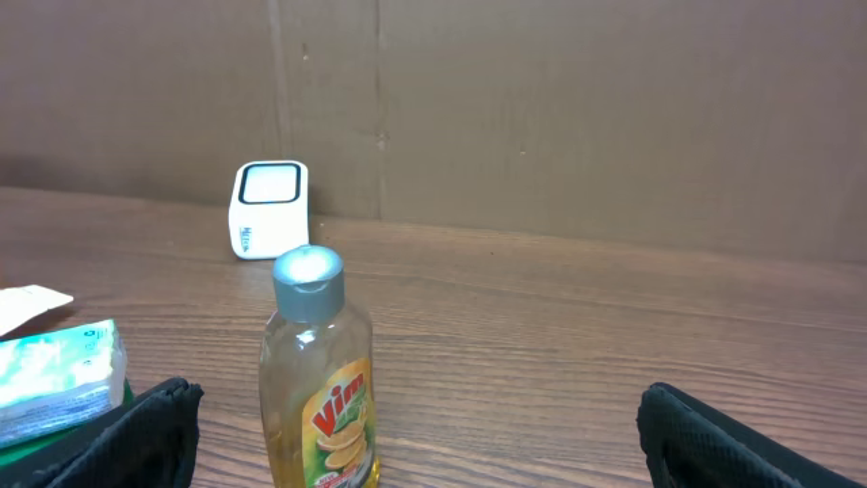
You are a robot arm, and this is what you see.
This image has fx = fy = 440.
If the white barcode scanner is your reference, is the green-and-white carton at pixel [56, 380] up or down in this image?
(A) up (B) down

B

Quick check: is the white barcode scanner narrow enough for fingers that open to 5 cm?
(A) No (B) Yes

A

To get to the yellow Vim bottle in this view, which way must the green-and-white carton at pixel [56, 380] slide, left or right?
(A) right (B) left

A

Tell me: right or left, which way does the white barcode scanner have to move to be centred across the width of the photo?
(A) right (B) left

A

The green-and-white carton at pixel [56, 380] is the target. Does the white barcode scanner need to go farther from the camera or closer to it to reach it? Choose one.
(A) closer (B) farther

A

